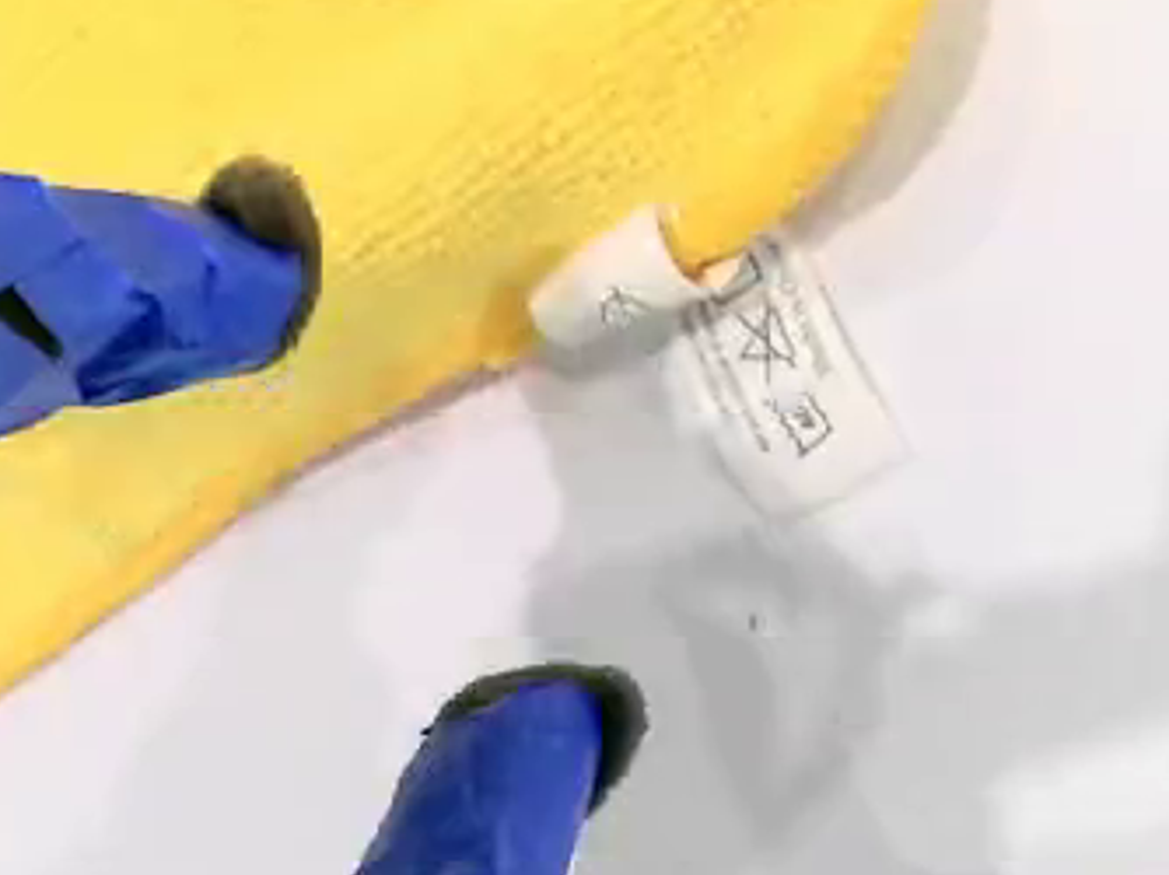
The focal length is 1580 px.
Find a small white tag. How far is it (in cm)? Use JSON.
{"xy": [768, 376], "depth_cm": 22.1}
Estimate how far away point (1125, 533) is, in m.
0.206
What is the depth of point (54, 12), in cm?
24.9
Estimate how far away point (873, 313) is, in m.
0.215
